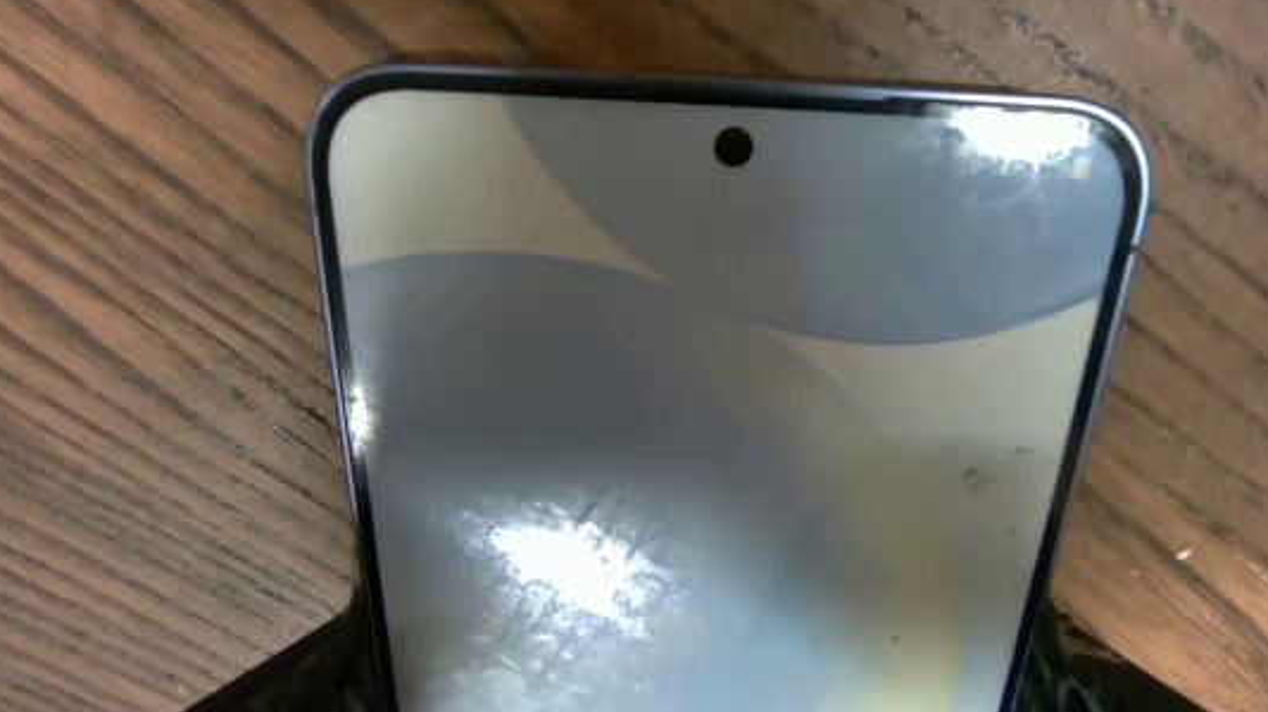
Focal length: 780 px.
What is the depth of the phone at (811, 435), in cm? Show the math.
Real span ≈ 7.7 cm
Edge pixels: (341, 435), (1086, 435)
Apparent span = 1086 - 341 = 745 px
Depth = focal length · real span / apparent span = 780 · 7.7 / 745 = 8.1 cm
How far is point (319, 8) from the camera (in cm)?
7.2
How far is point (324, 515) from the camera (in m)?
0.092
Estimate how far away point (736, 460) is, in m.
0.080
